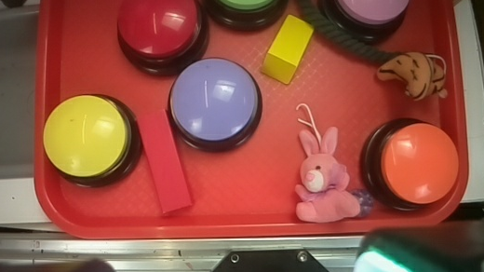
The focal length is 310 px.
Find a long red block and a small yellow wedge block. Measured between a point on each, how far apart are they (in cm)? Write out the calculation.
Long red block: pixel (166, 162), depth ~ 27.9 cm
Small yellow wedge block: pixel (288, 48), depth ~ 27.7 cm
Offset across the image ~ 15.1 cm
Depth offset = 27.9 - 27.7 = 0.2 cm
Total distance = sqrt(offset across the image**2 + depth offset**2) = sqrt(15.1**2 + 0.2**2) = 15.1 cm
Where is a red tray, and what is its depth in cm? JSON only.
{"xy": [241, 205], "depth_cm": 28.9}
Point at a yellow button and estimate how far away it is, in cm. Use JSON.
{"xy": [85, 136], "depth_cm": 25.9}
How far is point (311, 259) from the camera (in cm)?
27.3
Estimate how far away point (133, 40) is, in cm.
26.7
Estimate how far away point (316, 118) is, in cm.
29.4
